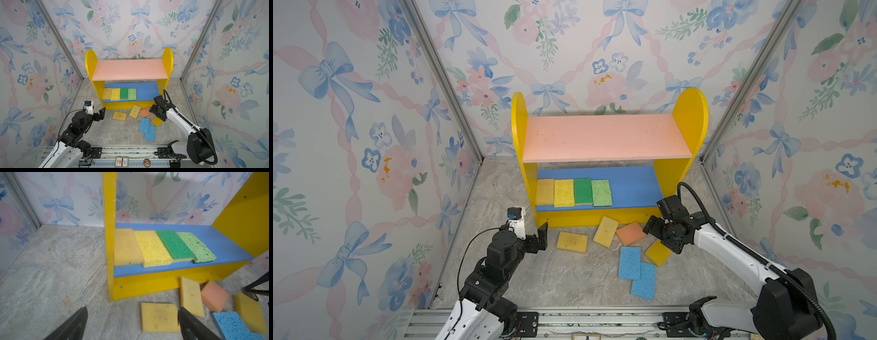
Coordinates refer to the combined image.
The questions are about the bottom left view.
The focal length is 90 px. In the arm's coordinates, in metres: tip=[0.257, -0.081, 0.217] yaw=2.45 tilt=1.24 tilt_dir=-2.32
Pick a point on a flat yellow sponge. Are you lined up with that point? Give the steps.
Flat yellow sponge: pixel (159, 317)
Spot straight below the gripper: (119, 339)
Error right in the image ≈ 0.111 m
Error up in the image ≈ 0.045 m
Image right, in the arm's axes = (cos(yaw), sin(yaw)) = (cos(2.45), sin(2.45)) = (-0.770, 0.638)
Image up, in the arm's axes = (-sin(yaw), cos(yaw)) = (-0.638, -0.770)
Move = error right · image right + error up · image up = 0.111 · (-0.770, 0.638) + 0.045 · (-0.638, -0.770) = (-0.114, 0.036) m
Goal = tip + move = (0.257, -0.081) + (-0.114, 0.036) = (0.143, -0.045) m
Distance to move = √((-0.114)² + 0.036²) = 0.120 m
Lined up (within 0.02 m)? 0.120 ≥ 0.02, so no
